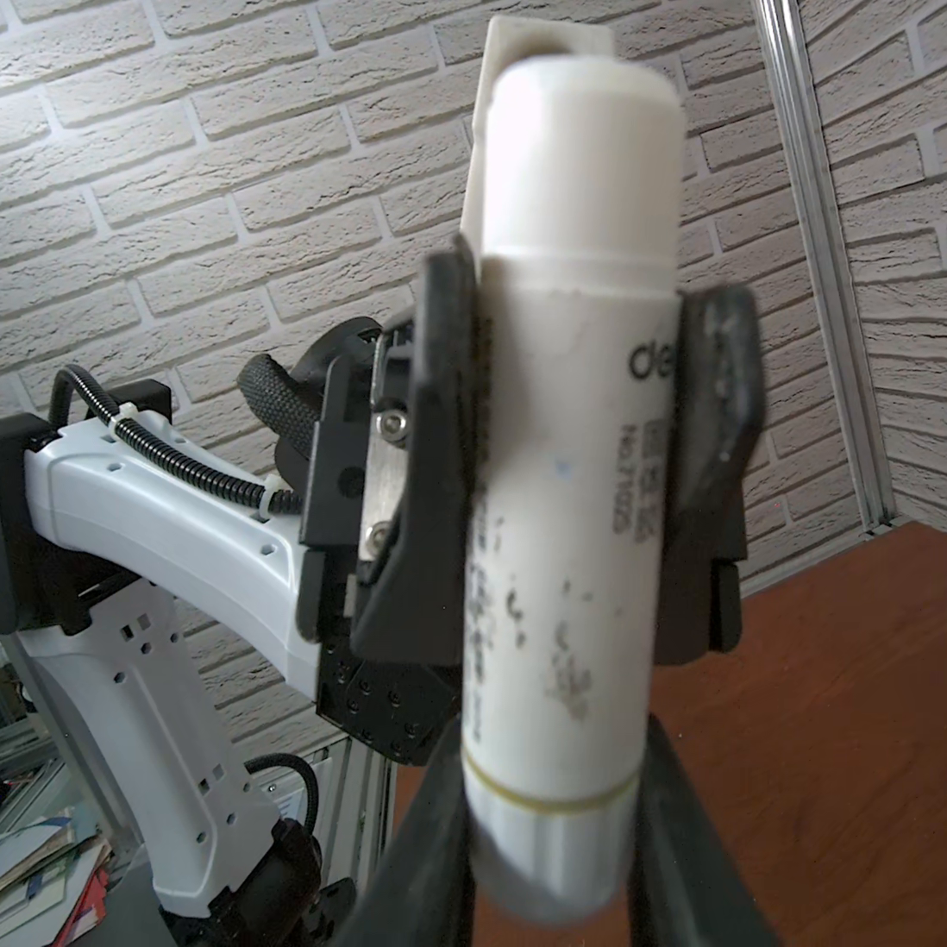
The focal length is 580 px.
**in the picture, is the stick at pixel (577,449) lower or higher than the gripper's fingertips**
higher

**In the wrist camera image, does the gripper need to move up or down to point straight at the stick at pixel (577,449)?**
up

